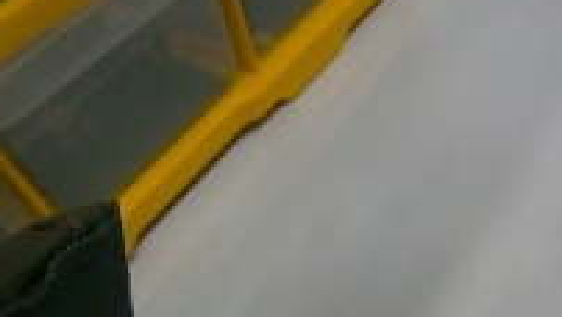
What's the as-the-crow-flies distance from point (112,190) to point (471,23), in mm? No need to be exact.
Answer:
220 millimeters
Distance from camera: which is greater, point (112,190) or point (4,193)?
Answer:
Point (112,190)
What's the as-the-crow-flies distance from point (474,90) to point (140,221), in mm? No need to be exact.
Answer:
180 millimeters
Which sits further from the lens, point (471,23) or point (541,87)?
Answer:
Point (471,23)
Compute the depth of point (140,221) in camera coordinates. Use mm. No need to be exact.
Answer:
280 millimeters
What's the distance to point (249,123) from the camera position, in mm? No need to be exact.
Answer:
331 millimeters
